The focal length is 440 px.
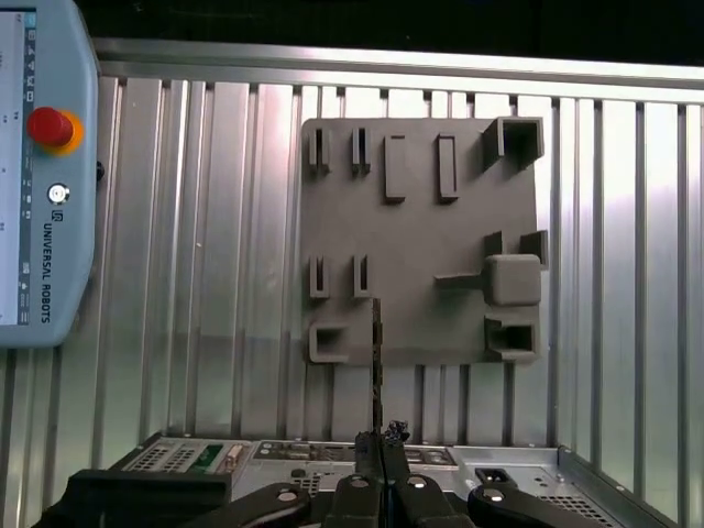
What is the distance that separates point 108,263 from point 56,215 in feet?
0.191

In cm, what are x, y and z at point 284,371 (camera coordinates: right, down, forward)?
(-5.8, 8.8, 38.0)

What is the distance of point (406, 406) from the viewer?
0.381m

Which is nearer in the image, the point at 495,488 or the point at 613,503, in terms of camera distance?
the point at 495,488

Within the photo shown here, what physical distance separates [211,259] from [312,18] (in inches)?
41.88

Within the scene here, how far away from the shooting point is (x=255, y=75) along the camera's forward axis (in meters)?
0.392

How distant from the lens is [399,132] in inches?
15.16

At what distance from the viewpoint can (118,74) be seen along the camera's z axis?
38.9 centimetres

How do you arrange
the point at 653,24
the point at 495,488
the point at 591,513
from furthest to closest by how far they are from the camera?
the point at 653,24, the point at 591,513, the point at 495,488

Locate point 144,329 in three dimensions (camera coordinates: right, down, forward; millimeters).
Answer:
(-180, 52, 379)

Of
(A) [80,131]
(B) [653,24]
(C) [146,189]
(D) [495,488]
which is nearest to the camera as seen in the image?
(D) [495,488]

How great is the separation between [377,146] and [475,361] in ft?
0.676

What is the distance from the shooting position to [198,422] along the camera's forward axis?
0.376 metres

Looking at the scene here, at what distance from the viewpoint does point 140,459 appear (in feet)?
1.034

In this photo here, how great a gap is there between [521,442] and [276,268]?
264 mm

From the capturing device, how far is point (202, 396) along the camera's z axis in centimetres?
37.7

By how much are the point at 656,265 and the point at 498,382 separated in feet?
0.588

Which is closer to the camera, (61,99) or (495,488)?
(495,488)

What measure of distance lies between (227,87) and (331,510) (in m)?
0.380

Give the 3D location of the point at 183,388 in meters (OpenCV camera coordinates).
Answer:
(-0.145, 0.103, 0.377)

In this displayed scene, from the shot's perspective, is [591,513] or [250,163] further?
[250,163]

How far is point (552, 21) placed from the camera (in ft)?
4.017

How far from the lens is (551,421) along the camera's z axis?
0.383 m
